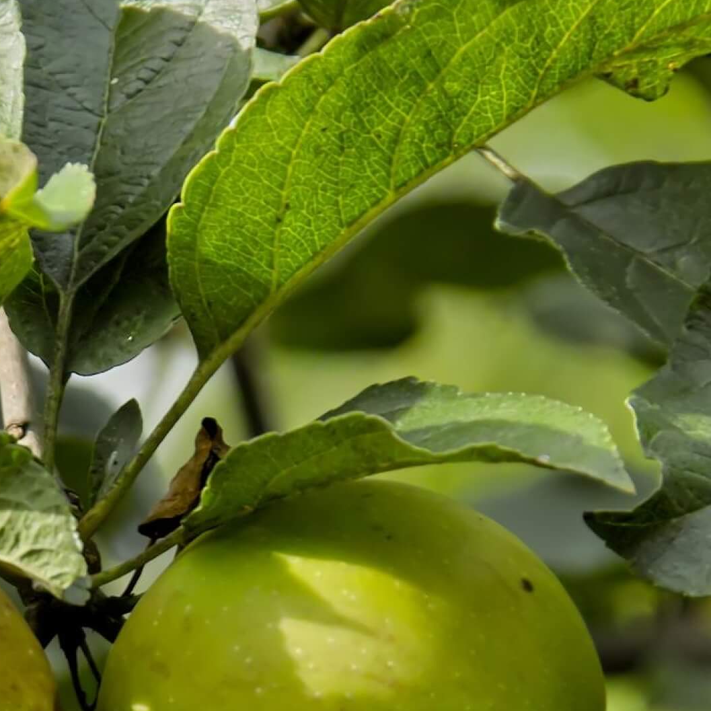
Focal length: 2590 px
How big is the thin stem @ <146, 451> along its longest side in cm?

3.3 centimeters

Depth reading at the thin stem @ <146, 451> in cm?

37.7 centimeters

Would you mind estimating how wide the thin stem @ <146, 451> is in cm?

0.2 centimeters

